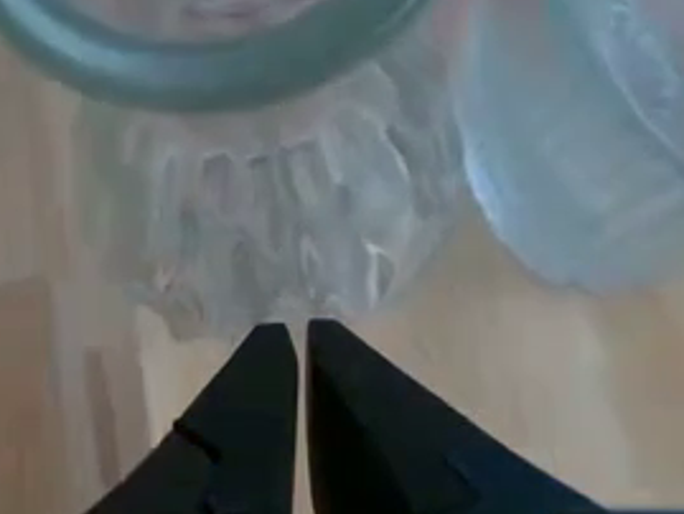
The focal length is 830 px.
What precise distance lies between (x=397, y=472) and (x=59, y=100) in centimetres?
17.5

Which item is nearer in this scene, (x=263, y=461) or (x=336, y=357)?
(x=263, y=461)

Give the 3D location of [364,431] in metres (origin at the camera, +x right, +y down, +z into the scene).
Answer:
(0.002, 0.015, 0.075)

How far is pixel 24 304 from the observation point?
0.666 ft

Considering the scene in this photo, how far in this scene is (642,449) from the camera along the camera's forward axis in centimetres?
15.8

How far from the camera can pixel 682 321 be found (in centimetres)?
16.5

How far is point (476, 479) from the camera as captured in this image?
0.068 metres

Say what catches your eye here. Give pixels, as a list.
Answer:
- clear ribbed vase (217, 59)

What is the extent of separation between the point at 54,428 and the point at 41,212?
5.5 cm

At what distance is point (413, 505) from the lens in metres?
0.063

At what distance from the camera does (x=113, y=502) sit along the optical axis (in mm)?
61

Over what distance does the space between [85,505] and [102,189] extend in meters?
0.079

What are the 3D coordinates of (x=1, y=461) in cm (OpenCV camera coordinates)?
(-8.4, 5.1, 19.6)

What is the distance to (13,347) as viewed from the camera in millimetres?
201

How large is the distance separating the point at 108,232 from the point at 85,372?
1.41 inches

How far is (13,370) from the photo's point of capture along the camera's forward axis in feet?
0.657
